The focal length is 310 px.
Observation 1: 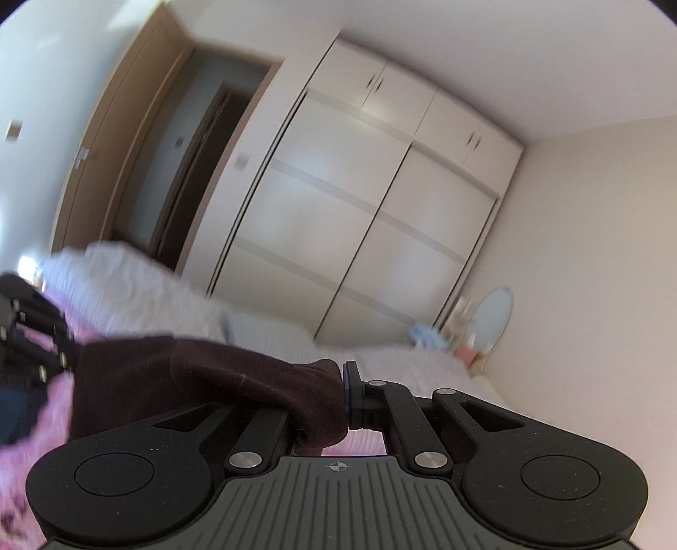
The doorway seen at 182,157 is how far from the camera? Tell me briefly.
Depth: 2.75 m.
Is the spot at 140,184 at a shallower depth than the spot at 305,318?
no
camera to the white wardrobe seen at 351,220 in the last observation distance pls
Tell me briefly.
2.15 m from the camera.
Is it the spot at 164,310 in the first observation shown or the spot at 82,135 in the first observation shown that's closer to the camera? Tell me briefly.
The spot at 164,310 in the first observation shown, it seems.
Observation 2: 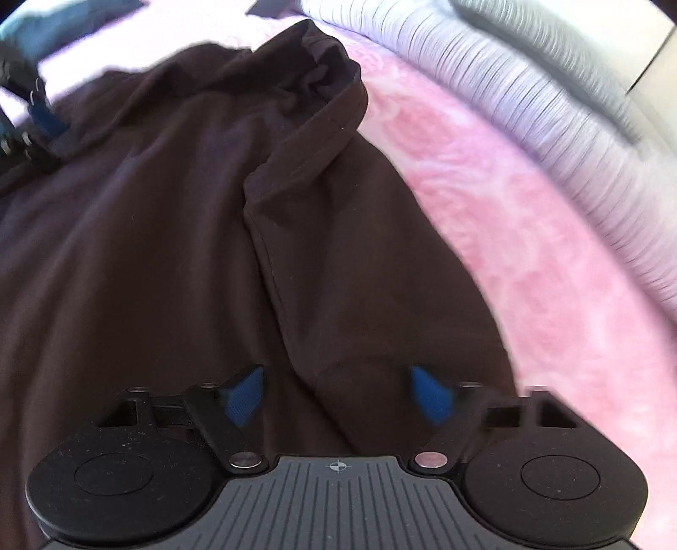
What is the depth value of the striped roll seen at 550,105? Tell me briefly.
0.25 m from the camera.
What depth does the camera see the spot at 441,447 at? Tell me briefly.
The spot at 441,447 sits about 0.06 m away.
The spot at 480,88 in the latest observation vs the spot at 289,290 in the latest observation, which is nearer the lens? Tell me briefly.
Closer: the spot at 289,290 in the latest observation
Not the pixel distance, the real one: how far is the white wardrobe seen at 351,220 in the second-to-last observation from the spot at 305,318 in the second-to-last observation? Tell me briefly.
It's about 0.77 m.
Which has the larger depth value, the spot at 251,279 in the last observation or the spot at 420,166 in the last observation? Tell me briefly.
The spot at 420,166 in the last observation sits farther back.
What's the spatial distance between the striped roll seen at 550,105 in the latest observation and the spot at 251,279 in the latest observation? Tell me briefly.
That's roughly 0.38 m.
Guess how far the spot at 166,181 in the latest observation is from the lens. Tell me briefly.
Close to 0.17 m.
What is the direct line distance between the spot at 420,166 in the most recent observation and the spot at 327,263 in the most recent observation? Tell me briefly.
It comes to 0.15 m.
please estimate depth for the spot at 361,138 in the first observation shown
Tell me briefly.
It's about 2.05 m away.
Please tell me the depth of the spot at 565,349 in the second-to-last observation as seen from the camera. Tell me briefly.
Depth: 1.18 m.
